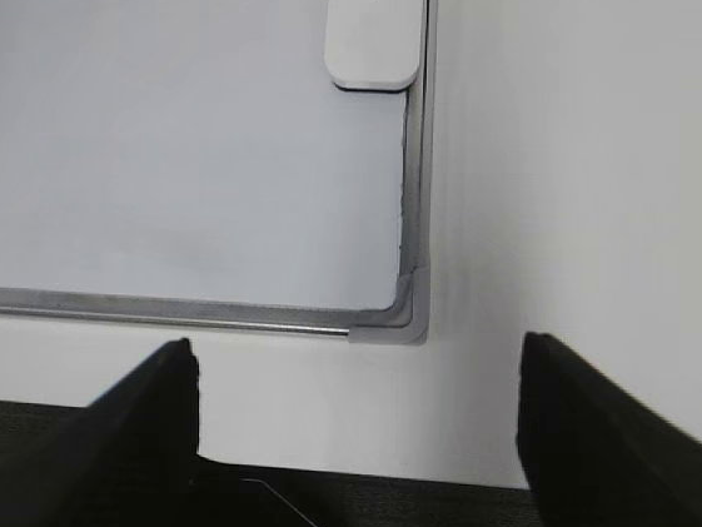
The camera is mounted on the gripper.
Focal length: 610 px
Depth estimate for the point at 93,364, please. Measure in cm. About 38.6 centimetres.
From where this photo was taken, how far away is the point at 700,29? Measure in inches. About 16.4 inches.
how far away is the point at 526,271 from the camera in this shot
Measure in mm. About 385 millimetres.
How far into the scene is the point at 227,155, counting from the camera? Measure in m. About 0.408 metres.
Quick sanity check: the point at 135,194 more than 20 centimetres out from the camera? Yes.
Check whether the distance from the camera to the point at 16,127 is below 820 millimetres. Yes.
